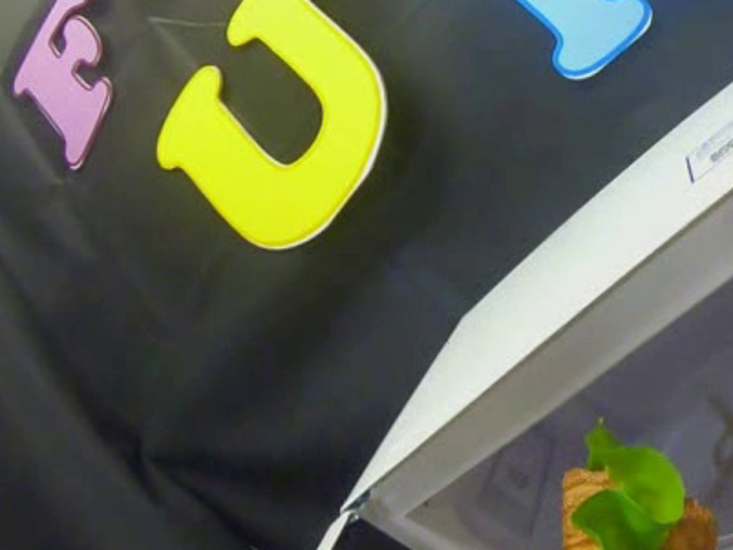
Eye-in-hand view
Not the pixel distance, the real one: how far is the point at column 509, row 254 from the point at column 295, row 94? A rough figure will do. Around 316 millimeters, point to point.
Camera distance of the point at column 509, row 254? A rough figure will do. Depth: 567 millimeters.
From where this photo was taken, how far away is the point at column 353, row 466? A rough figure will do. Close to 758 millimeters.
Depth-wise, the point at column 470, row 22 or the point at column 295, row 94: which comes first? Closer: the point at column 470, row 22
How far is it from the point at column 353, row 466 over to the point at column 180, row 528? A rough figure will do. I get 411 millimeters.
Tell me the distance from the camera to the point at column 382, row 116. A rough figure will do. Approximately 575 millimeters.
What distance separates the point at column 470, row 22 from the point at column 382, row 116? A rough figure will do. Straight line: 133 millimeters.
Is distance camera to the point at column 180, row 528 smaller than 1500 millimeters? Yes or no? Yes.
